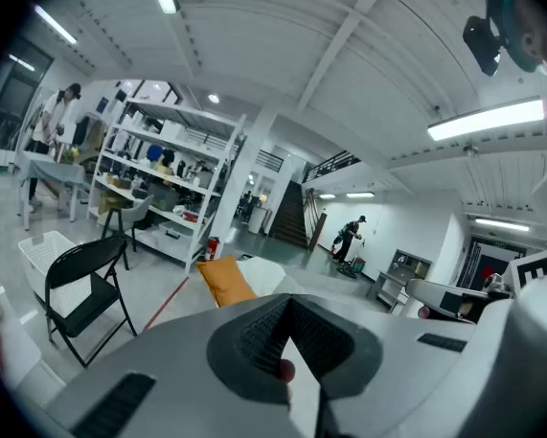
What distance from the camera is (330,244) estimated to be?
5.368 metres

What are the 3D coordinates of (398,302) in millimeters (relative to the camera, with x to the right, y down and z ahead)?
(2290, 1553, 1881)

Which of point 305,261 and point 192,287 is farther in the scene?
point 305,261

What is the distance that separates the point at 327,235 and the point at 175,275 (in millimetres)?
5566

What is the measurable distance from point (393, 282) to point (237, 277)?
10.877 feet

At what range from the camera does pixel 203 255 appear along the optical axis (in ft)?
6.541

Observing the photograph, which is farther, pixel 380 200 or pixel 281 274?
pixel 380 200

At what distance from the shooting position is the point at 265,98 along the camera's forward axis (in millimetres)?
1891

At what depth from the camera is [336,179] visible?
14.278 ft

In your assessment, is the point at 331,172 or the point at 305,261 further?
the point at 331,172

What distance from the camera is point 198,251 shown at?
1.992m

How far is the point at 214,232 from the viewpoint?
202.2 centimetres

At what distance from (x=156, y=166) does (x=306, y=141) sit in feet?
22.740

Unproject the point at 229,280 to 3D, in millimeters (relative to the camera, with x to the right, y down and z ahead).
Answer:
(-341, 464, 1043)

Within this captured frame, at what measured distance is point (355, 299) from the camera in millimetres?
2435

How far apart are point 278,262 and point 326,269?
126.6cm

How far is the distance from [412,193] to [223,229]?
3.979 m

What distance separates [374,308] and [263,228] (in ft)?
11.398

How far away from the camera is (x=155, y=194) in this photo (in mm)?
1462

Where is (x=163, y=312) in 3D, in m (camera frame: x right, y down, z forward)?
(-0.916, 0.750, 0.917)

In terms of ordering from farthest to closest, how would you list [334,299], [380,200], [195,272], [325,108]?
1. [380,200]
2. [334,299]
3. [325,108]
4. [195,272]

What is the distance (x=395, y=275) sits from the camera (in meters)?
2.428

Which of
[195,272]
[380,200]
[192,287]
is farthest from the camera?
[380,200]
